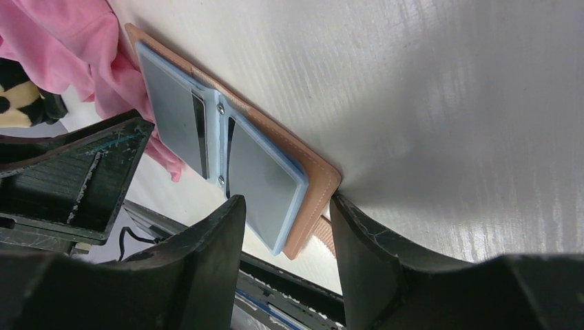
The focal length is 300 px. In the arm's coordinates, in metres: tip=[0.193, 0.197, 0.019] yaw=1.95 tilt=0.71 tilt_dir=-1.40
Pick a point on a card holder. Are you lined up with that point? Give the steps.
Card holder: pixel (315, 177)
Spot straight below the gripper: (291, 195)
Error right in the picture ≈ 0.007 m
Error up in the picture ≈ 0.012 m
Picture right, in the arm's axes = (cos(yaw), sin(yaw)) = (cos(1.95), sin(1.95)) = (-0.370, 0.929)
Picture up, in the arm's axes = (-sin(yaw), cos(yaw)) = (-0.929, -0.370)
Move = error right * picture right + error up * picture up = 0.007 * (-0.370, 0.929) + 0.012 * (-0.929, -0.370) = (-0.014, 0.002) m
New position = tip + move = (0.193, 0.197) + (-0.014, 0.002) = (0.179, 0.199) m
Distance to move = sqrt((-0.014)^2 + 0.002^2) = 0.014 m
Lined up (within 0.02 m)? 0.014 < 0.02, so yes
